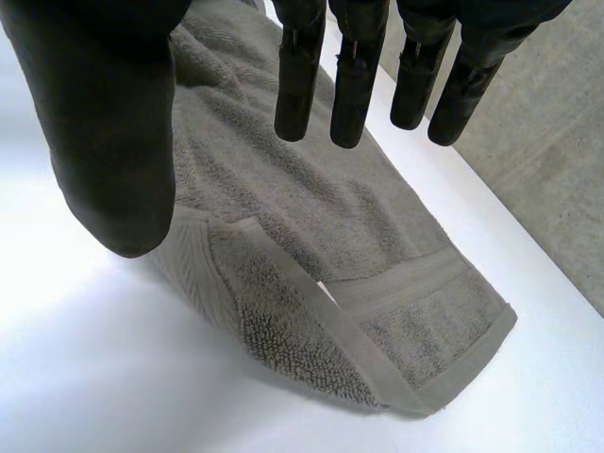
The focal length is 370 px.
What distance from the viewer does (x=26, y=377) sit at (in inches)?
8.08

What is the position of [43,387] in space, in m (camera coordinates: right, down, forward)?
(-0.143, 0.092, 0.206)

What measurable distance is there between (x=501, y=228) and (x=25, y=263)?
620 mm

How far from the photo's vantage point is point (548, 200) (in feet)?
2.053

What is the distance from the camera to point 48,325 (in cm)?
22.3

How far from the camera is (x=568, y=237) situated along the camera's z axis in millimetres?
606

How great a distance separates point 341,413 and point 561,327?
38.4 cm

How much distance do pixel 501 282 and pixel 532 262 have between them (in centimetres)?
13.5

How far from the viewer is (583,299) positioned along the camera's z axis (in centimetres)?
58.0

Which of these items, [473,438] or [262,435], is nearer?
[262,435]

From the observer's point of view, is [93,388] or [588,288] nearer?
[93,388]

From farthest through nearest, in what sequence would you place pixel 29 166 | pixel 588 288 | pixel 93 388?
pixel 588 288 → pixel 29 166 → pixel 93 388

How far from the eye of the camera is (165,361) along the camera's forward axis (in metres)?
0.239

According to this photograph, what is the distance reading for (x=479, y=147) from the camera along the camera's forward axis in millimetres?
709

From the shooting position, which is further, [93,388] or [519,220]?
[519,220]

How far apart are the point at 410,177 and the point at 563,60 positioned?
1.119ft

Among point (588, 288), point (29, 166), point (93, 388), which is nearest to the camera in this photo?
point (93, 388)

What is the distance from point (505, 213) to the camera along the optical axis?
65.2 cm

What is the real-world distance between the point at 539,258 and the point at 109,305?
0.628 metres

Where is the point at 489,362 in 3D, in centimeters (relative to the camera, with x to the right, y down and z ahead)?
(19.3, 14.1, 37.4)

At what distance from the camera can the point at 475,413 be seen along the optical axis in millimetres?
330

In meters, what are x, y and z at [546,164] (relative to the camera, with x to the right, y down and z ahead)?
(0.422, -0.100, 0.627)

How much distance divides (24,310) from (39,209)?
0.246 ft
